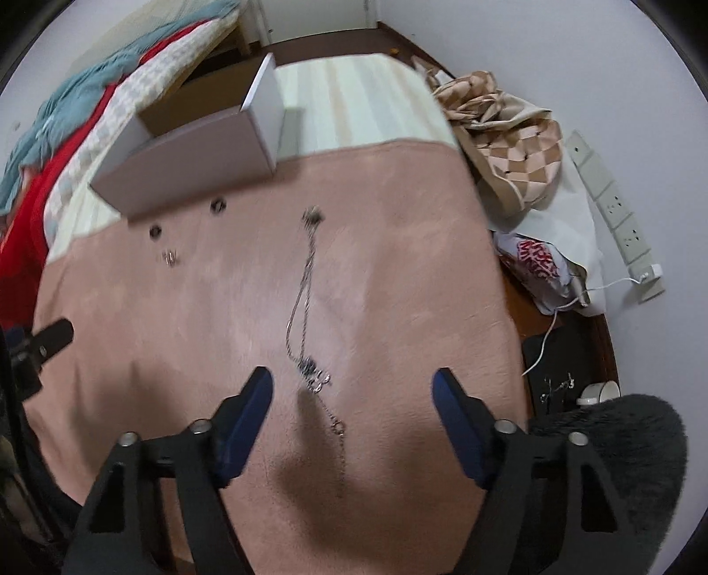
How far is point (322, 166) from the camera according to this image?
0.653 ft

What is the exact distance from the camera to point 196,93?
0.189m

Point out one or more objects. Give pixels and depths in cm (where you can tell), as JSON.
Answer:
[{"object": "power strip", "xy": [615, 198]}, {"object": "checked bag", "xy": [513, 145], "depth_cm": 49.6}, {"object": "silver chain necklace", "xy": [305, 300]}, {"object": "pink cloth", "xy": [398, 265], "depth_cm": 16.6}]

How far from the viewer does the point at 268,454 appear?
13.4cm

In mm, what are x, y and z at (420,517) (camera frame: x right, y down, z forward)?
(39, 124, 116)

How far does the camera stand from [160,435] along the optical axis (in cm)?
13.8

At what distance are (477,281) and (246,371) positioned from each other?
0.153 metres

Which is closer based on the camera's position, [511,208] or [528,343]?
[511,208]

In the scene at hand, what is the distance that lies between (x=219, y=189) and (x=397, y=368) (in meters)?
0.201

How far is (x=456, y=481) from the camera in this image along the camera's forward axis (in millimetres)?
122

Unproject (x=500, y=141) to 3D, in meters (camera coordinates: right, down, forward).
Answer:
(0.371, -0.397, 0.523)

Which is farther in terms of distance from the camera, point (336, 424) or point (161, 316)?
point (161, 316)

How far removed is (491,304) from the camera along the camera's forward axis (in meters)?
0.154

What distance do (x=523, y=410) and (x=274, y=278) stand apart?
0.182m

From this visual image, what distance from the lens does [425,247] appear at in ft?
0.554

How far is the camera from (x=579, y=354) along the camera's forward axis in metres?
0.499

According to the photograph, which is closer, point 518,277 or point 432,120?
point 432,120

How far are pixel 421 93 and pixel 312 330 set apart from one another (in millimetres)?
289
